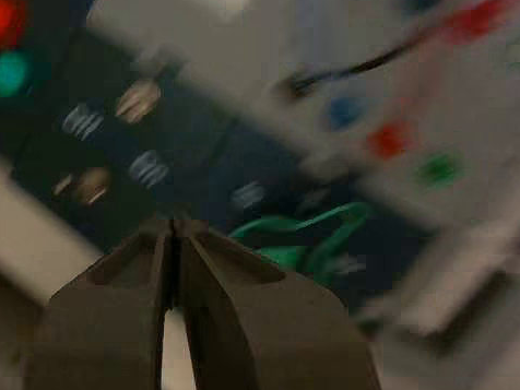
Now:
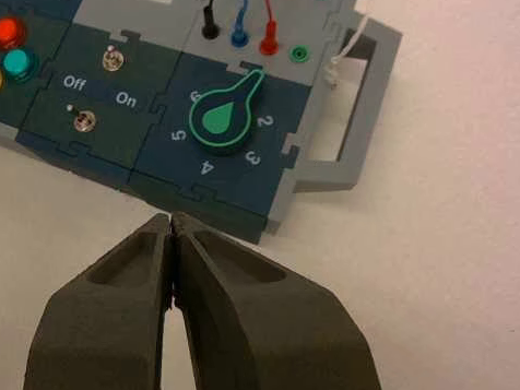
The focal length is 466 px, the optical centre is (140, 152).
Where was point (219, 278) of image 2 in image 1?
on the gripper
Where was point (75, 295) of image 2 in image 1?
on the gripper
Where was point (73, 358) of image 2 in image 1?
on the gripper
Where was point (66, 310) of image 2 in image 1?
on the gripper
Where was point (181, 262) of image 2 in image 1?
on the gripper
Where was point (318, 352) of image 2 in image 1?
on the gripper
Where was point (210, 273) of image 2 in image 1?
on the gripper
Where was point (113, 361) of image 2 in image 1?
on the gripper
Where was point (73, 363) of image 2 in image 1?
on the gripper
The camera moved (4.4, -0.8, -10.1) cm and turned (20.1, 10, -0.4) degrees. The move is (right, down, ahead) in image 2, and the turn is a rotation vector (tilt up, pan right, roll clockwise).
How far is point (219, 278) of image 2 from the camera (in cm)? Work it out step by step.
Same point in image 1: it moves with the camera, so can't triangulate
Depth by eye ≈ 9.1 cm
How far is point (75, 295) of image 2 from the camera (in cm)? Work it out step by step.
Same point in image 1: it moves with the camera, so can't triangulate
Depth by eye ≈ 8.5 cm
